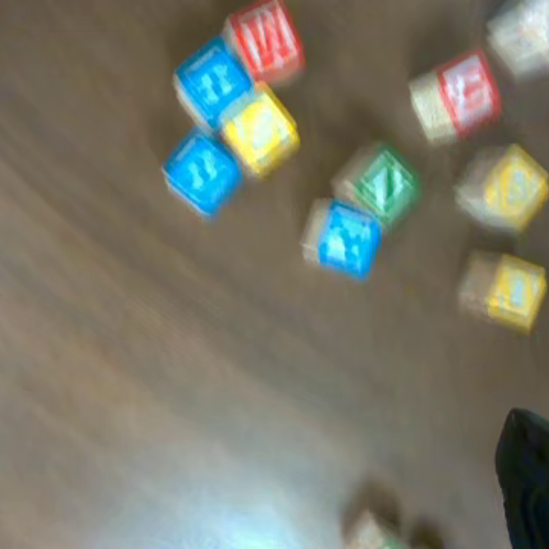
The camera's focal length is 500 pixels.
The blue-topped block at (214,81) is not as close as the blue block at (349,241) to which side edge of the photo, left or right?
right
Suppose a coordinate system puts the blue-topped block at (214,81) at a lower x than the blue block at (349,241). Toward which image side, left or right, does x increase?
right
